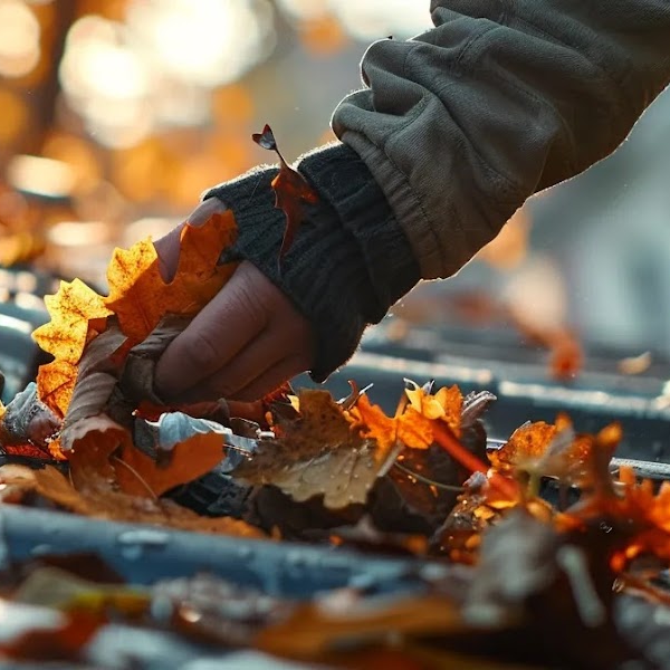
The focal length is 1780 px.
Hey, which is nearer the camera, the surface at <277, 508> or the surface at <457, 131>?
The surface at <277, 508>.
Is the gap between the camera and the yellow leaf at pixel <66, 340> smaller than 0.66 m?
Nope.
depth of the surface at <500, 106>
0.963 m.
